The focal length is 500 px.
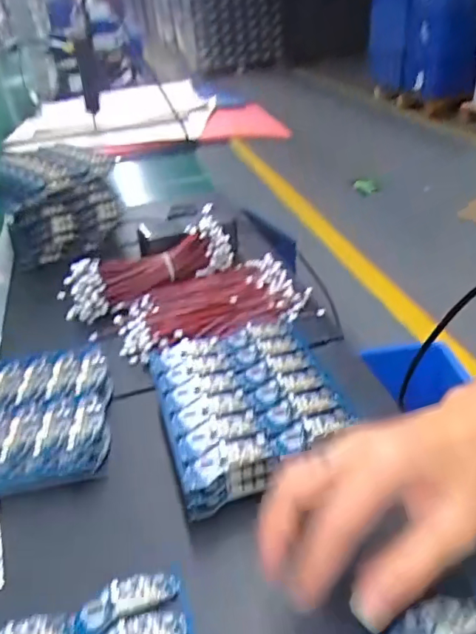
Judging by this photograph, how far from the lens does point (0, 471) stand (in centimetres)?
39.0

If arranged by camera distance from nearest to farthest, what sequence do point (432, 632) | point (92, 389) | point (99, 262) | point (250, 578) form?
1. point (432, 632)
2. point (250, 578)
3. point (92, 389)
4. point (99, 262)

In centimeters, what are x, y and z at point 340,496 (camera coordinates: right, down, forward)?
(5.2, 9.2, 25.4)

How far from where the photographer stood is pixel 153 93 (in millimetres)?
1304

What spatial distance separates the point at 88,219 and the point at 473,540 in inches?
24.30

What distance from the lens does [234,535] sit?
382 millimetres

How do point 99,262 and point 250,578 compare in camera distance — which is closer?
point 250,578

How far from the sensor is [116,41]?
2509 mm

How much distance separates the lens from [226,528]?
38.3cm

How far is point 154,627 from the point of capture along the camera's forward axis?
304mm

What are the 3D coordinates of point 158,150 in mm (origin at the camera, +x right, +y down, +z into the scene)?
(-177, -372, 1109)

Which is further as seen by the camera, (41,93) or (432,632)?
(41,93)

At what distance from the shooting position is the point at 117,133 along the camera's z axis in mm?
1287

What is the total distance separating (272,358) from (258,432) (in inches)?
3.33

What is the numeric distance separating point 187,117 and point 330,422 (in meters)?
1.201

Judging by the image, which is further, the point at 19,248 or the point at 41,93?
the point at 41,93

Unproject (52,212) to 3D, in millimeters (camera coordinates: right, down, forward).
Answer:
(-254, -143, 678)

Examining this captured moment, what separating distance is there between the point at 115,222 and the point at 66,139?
0.703m

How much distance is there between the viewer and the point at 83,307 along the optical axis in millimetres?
583

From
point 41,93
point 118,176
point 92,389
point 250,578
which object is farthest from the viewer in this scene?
point 41,93

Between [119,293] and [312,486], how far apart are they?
392 millimetres

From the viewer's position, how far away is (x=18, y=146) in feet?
3.966

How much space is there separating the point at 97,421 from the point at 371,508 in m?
0.252
